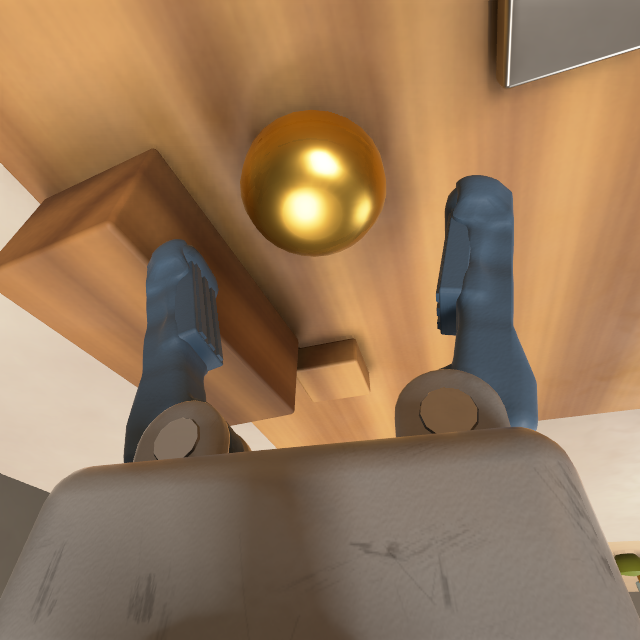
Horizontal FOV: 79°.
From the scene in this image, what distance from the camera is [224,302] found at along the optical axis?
16.7cm

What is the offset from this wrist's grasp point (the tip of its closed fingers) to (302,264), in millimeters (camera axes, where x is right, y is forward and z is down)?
(-9, 73, -2)

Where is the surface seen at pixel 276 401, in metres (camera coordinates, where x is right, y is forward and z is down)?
(-0.022, 0.196, 0.041)

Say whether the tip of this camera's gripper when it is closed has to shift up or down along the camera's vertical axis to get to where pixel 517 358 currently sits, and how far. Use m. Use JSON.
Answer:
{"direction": "down", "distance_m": 0.032}

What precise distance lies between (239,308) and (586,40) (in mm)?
152

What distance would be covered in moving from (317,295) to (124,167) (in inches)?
4.15

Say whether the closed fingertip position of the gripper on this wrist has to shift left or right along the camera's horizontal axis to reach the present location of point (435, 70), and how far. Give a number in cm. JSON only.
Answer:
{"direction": "right", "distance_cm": 3.8}

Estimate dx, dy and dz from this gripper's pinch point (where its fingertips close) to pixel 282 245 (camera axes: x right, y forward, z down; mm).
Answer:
(-14, 25, -3)

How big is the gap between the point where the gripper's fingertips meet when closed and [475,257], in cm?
4.9

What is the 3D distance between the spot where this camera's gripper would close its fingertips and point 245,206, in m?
0.037

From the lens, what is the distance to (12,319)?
0.872 feet

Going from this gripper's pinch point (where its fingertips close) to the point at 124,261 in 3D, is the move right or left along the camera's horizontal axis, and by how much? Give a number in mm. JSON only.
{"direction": "left", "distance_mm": 64}

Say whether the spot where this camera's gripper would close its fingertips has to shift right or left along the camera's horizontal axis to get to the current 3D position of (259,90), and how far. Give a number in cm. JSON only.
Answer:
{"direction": "left", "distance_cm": 2.1}

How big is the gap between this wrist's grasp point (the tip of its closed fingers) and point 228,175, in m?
0.062

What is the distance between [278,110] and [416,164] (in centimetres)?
5.6

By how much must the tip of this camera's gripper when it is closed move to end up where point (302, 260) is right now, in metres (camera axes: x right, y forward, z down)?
(-0.009, 0.071, -0.004)

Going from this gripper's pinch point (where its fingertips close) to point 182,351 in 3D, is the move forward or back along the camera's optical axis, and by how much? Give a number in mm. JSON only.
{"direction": "back", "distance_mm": 26}

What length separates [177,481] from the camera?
0.052 meters

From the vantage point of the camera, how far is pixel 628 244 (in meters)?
0.182

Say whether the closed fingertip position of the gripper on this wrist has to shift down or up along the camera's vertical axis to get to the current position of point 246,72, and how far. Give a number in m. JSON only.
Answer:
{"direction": "up", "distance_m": 0.057}
